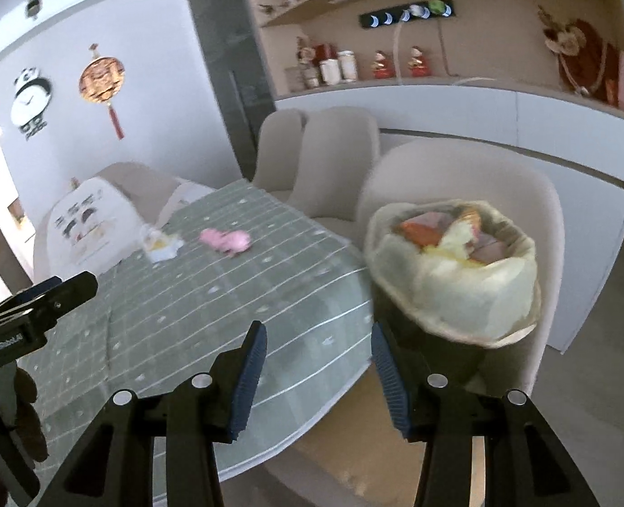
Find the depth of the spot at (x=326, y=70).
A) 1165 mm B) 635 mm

A

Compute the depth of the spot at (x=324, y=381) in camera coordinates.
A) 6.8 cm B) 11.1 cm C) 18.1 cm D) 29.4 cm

D

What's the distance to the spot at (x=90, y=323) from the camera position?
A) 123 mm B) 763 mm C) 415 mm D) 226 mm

C

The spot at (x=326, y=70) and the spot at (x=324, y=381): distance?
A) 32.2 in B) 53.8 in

B

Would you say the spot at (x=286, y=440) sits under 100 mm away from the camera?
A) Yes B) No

B

